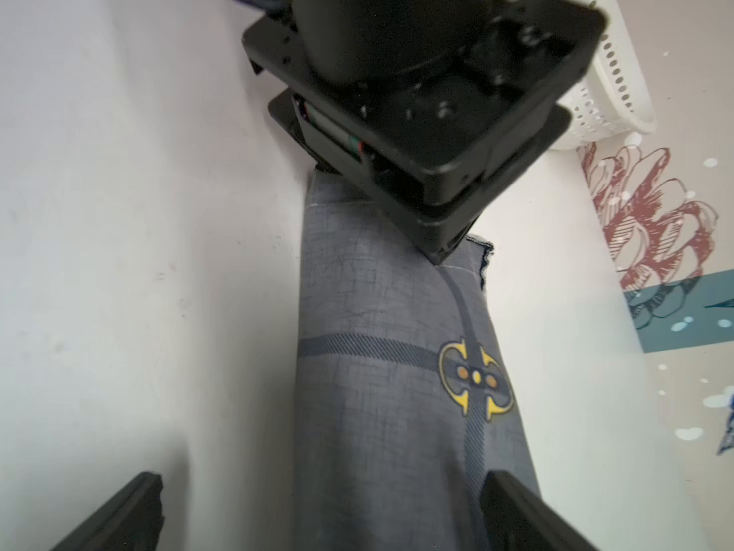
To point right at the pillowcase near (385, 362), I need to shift 24 mm right and 10 mm up.
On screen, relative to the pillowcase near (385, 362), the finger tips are lower.
